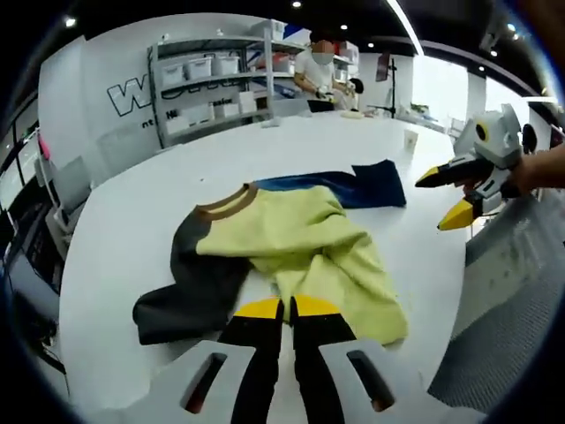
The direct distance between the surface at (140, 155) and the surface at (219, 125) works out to 121.7cm.
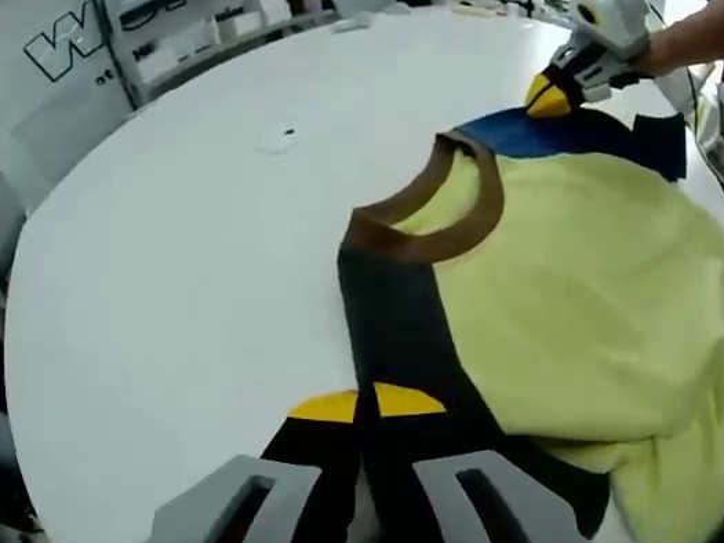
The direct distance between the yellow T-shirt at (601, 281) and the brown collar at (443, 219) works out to 11.1cm.
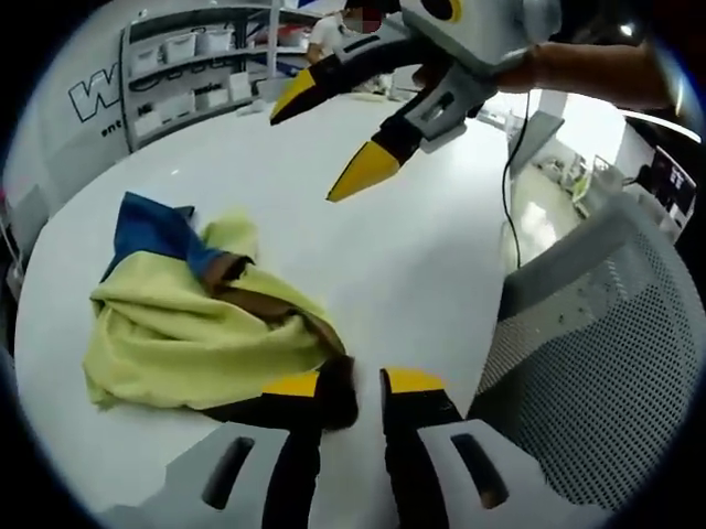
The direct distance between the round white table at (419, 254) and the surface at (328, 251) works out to 9.1cm.
